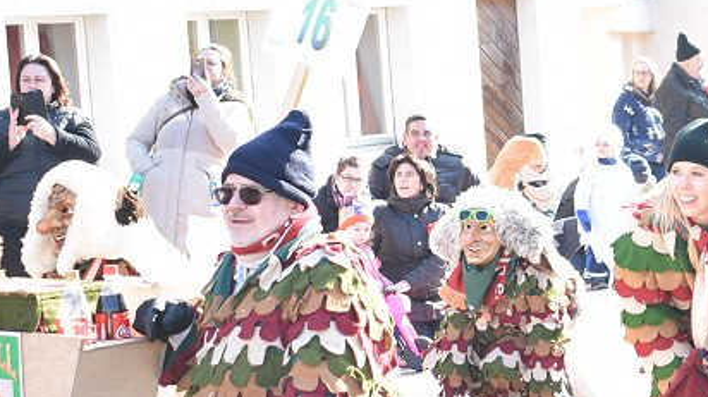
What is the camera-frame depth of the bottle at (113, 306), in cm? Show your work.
Opposite edges: (106, 261), (114, 339)
Physical size parallel to the image plane: about 23.8 cm
Size in pixels = sqrt((114 - 106)^2 + (339 - 261)^2) = 78 px
Focal length: about 2040 px
Distance from the camera = focal length * physical size / size in pixels = 2040 * 23.8 / 78 = 622.5 cm
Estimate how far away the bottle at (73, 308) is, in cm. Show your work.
Opposite edges: (71, 279), (77, 336)
Physical size parallel to the image plane: about 17.1 cm
Size in pixels = sqrt((77 - 71)^2 + (336 - 279)^2) = 57 px
Distance from the camera = focal length * physical size / size in pixels = 2040 * 17.1 / 57 = 612.0 cm
